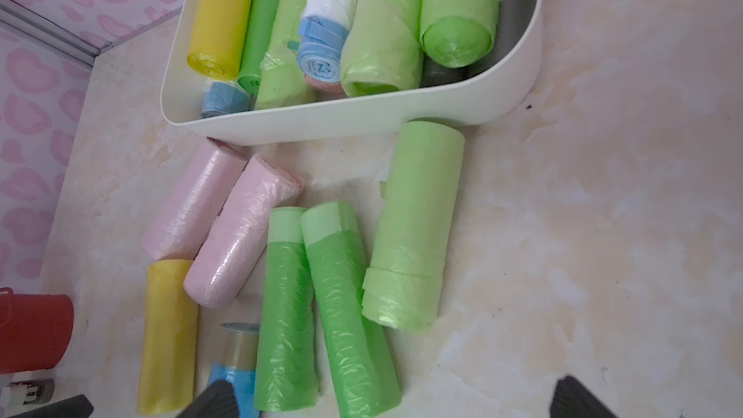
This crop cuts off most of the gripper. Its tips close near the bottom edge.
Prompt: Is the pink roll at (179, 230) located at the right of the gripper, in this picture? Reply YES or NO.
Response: NO

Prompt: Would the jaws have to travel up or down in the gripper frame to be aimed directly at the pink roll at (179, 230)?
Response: down

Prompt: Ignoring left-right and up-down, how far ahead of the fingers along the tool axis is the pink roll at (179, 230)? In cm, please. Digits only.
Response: 24.5

